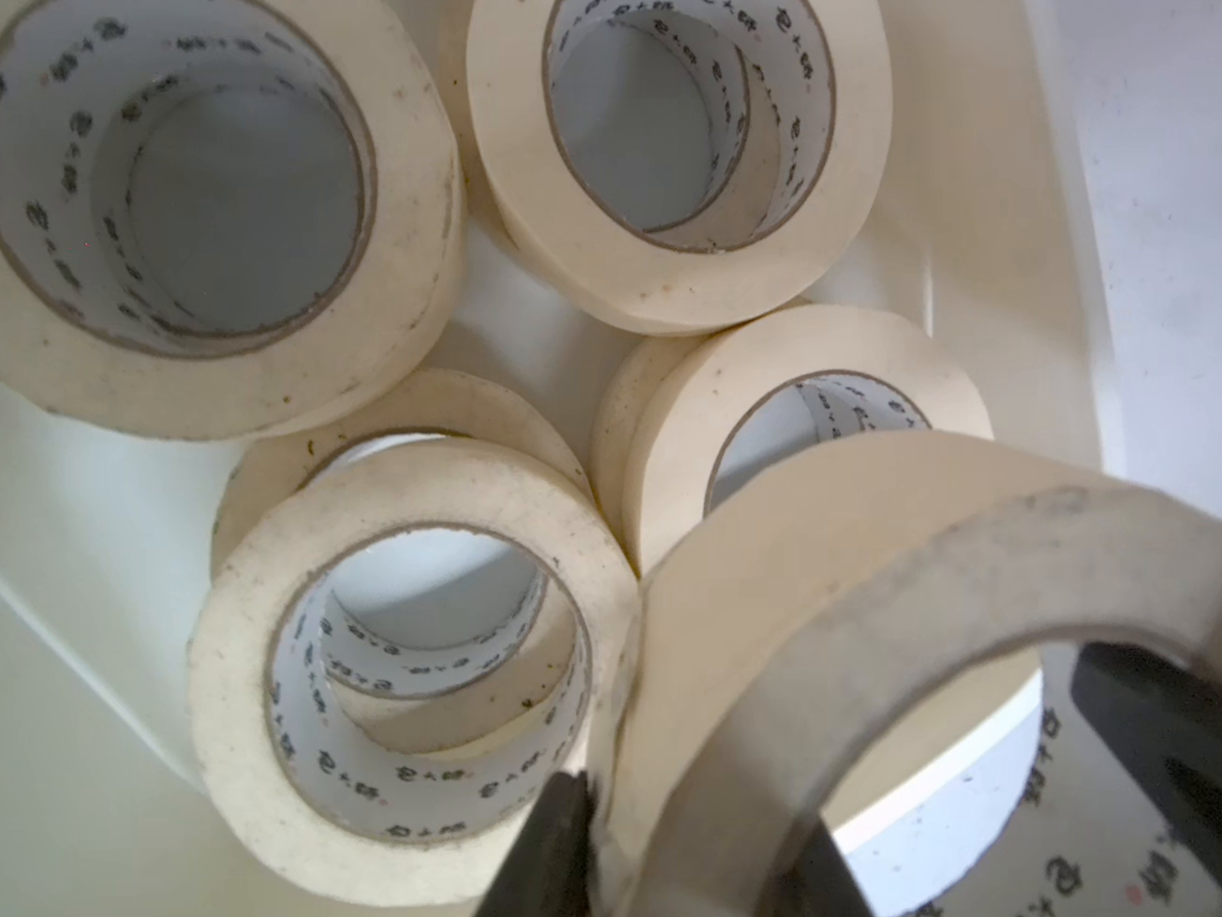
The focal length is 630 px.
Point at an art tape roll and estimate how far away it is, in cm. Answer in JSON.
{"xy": [899, 557], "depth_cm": 6.8}
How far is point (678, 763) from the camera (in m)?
0.067
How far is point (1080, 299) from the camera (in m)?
0.196
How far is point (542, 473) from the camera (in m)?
0.167
